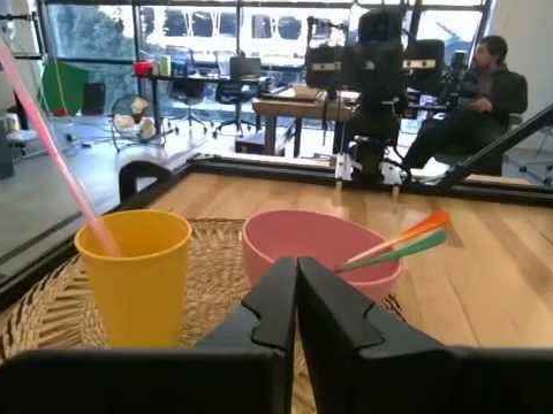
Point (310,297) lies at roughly 8.4 centimeters from the camera.
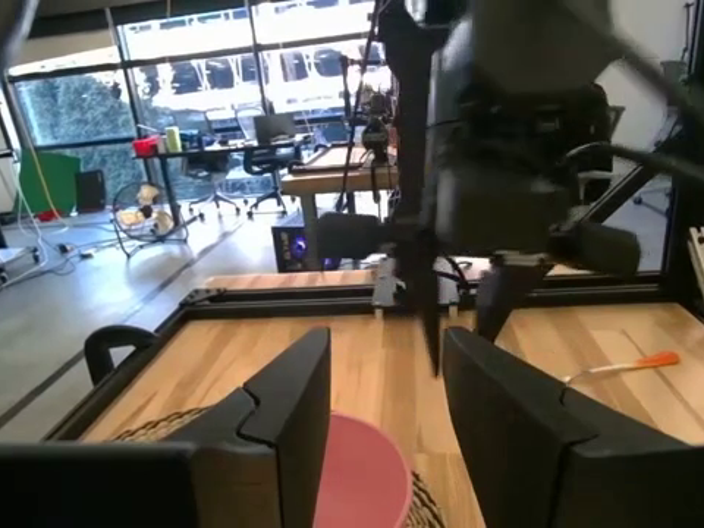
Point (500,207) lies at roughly 23.6 centimeters from the camera.
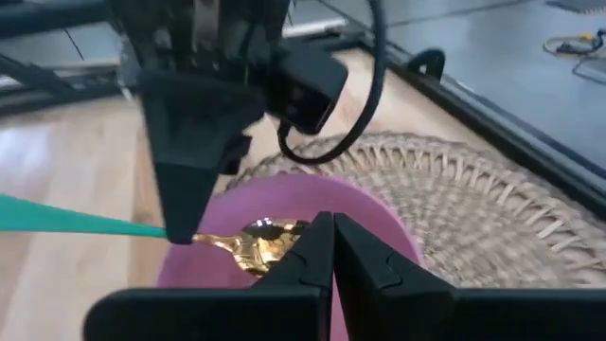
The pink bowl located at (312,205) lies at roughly 21.4 centimeters from the camera.
